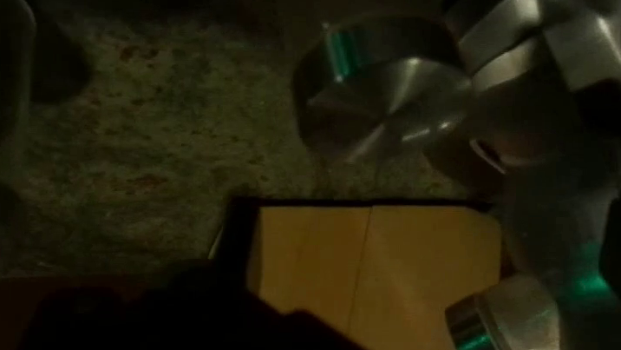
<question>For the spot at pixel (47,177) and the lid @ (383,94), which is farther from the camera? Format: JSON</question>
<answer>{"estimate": "spot at pixel (47,177)"}</answer>
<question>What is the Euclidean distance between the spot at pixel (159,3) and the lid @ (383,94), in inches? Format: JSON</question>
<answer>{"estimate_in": 4.5}</answer>
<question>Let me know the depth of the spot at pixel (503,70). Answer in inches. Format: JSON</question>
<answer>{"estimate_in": 9.7}</answer>
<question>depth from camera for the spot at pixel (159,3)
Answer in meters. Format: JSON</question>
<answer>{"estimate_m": 0.228}</answer>
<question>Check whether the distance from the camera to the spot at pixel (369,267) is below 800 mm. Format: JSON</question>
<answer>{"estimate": true}</answer>
